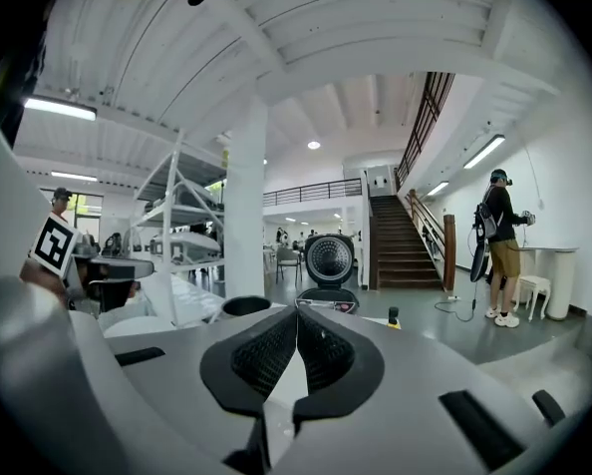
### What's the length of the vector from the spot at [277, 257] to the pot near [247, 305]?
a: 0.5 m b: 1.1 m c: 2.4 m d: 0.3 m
c

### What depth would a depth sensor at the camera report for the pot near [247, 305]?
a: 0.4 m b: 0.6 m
b

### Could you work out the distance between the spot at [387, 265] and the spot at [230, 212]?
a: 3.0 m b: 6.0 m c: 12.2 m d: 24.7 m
a

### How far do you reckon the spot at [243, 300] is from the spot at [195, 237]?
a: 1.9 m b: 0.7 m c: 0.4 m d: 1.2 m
b

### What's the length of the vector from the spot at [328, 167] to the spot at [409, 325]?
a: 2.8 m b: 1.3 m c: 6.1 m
c

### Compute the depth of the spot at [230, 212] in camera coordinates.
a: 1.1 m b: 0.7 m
a

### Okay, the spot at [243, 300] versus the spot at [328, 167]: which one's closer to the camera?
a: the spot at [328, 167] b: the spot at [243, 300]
b

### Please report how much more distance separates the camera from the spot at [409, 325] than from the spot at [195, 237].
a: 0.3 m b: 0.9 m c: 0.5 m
a

